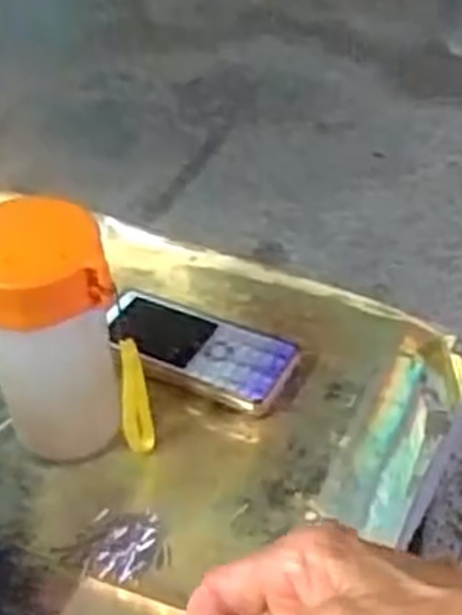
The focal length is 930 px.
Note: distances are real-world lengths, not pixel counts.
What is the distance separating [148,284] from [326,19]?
5.363ft

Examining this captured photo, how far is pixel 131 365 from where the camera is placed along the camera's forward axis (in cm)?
47.4

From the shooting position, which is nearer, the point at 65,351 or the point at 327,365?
the point at 65,351

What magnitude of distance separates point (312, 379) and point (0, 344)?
0.192 meters

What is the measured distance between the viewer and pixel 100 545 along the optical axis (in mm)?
464

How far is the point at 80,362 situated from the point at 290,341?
0.158 metres

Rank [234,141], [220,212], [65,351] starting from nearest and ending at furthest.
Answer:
[65,351] → [220,212] → [234,141]

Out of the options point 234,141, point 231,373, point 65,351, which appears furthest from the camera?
point 234,141

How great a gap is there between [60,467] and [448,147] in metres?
1.560

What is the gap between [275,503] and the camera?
1.572 ft

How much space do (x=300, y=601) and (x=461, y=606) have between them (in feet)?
0.181

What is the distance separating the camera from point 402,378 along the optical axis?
0.564 meters

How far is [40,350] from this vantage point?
456 millimetres

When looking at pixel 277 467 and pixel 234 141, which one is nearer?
pixel 277 467

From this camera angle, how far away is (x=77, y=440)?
492mm

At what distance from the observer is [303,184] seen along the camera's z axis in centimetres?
173.3

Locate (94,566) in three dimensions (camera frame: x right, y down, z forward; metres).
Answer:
(-0.069, 0.130, 0.454)

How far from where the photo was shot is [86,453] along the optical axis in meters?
0.498

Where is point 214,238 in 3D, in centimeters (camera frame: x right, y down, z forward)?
(-2.8, -11.4, 160.0)

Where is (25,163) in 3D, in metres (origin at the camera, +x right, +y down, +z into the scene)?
(-0.393, -0.271, 1.833)

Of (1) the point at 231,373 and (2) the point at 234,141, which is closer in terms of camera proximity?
(1) the point at 231,373

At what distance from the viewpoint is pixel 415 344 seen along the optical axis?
0.586 m

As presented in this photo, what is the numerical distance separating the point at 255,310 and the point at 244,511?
164 mm
